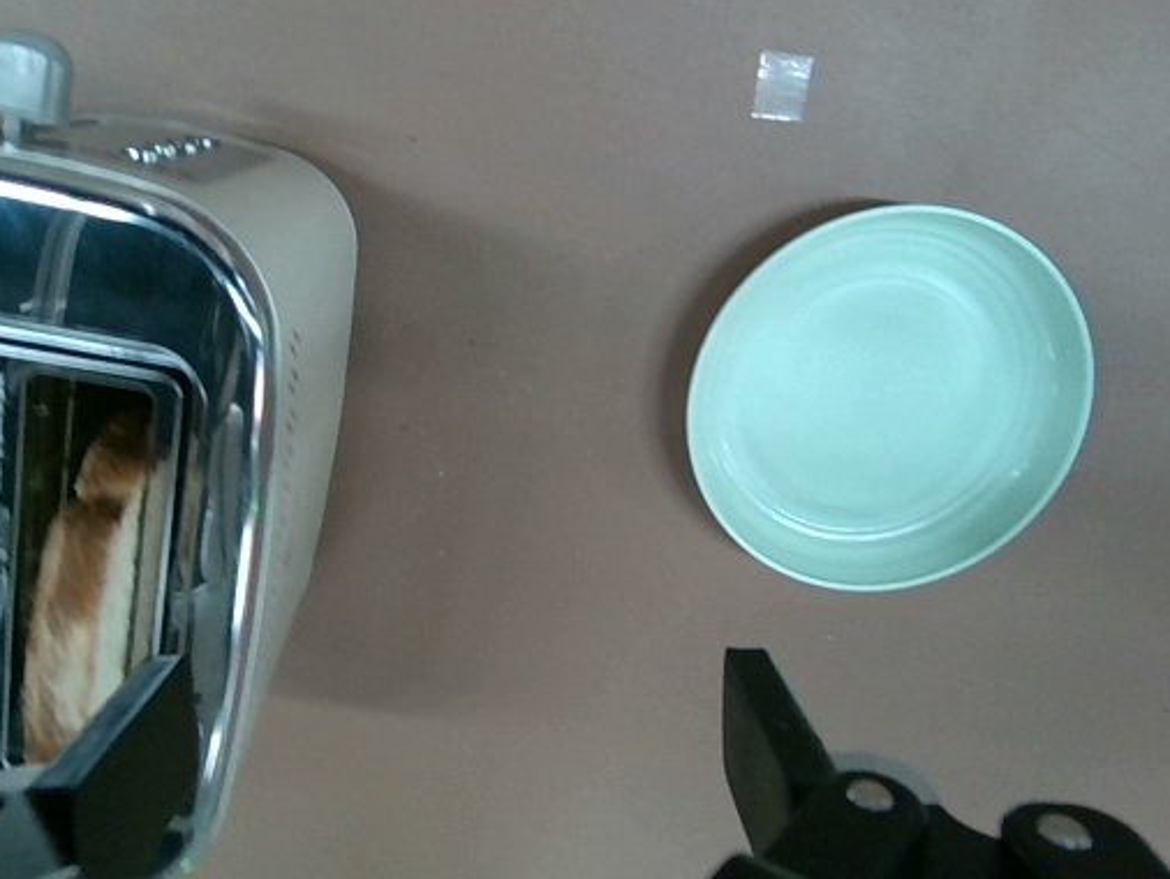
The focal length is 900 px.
[INFO] the green plate real width: 20 cm.
[INFO] camera proximity the toaster vs the green plate: The toaster.
[INFO] the toaster at (100, 264) to the green plate at (891, 394) straight line: 37 cm.
